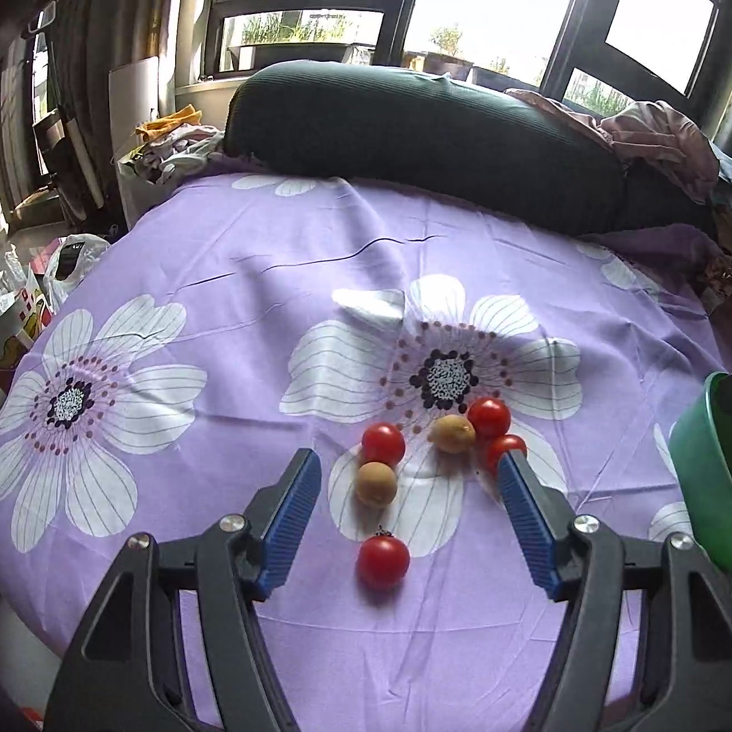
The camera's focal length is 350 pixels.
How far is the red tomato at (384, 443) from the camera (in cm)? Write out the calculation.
Physical span ≈ 2.6 cm
Edge pixels: (361, 440), (405, 447)
Span in pixels = sqrt((405 - 361)^2 + (447 - 440)^2) = 45 px
Distance = focal length * physical span / span in pixels = 350 * 2.6 / 45 = 20.2 cm
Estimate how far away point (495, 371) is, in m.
0.261
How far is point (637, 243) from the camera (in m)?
0.516
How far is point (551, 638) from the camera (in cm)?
14.1
